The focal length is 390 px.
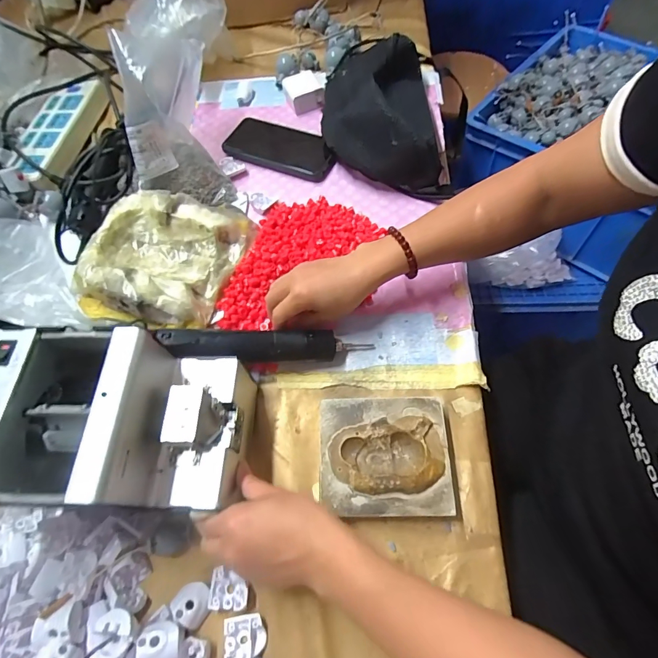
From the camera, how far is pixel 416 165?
491 millimetres

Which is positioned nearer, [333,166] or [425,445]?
[425,445]

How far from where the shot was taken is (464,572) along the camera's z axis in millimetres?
332

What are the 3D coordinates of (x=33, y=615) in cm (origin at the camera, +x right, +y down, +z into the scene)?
(-23.6, 22.9, 31.2)

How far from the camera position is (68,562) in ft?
1.123

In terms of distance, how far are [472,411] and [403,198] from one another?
11.38 inches

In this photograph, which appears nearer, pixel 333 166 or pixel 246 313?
pixel 246 313

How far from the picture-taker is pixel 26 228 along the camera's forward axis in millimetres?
505

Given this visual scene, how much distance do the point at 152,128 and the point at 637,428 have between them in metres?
0.559

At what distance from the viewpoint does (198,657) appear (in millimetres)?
314

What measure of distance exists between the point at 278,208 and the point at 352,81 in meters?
0.201

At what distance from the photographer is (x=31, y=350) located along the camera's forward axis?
1.000 feet

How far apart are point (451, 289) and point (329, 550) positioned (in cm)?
30.5

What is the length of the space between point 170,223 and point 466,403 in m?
0.403

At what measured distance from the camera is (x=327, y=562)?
26.1 centimetres

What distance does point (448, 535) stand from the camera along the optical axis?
342 millimetres

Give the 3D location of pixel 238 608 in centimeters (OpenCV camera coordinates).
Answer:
(-7.6, 23.2, 32.5)

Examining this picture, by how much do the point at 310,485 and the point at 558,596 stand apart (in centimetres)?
27.1

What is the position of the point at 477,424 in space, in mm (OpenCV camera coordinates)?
(145, 93, 383)

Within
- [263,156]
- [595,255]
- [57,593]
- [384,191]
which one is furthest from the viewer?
[595,255]

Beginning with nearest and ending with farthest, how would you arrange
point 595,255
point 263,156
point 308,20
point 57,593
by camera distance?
point 57,593, point 263,156, point 308,20, point 595,255

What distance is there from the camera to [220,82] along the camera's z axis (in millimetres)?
711

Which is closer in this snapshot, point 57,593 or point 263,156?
point 57,593
